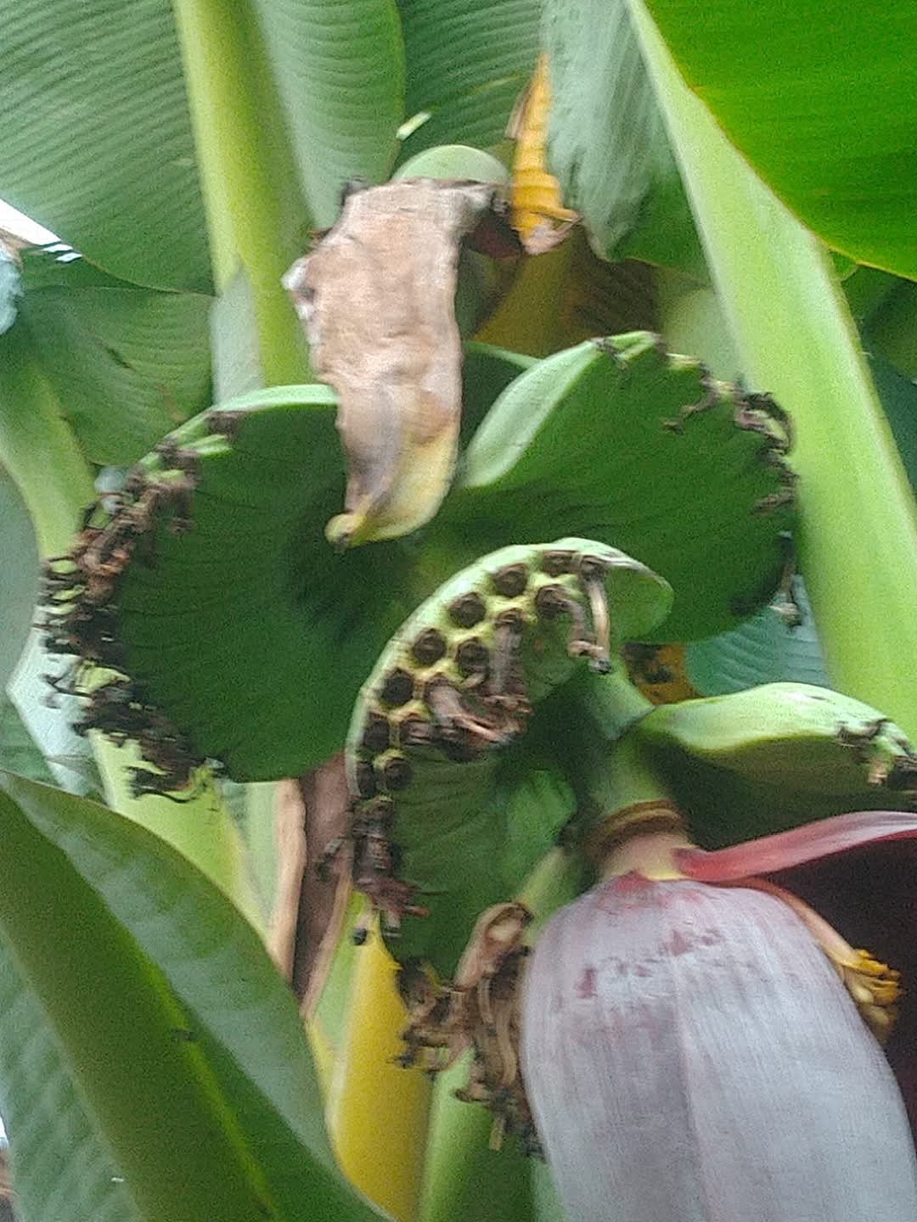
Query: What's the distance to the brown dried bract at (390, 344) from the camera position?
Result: 31 inches.
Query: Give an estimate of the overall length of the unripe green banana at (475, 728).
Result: It's 5 inches long.
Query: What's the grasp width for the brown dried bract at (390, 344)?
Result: About 2 inches across.
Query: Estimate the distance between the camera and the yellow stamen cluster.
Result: 27 inches.
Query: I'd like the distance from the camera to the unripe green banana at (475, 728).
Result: The unripe green banana at (475, 728) sits about 27 inches away.
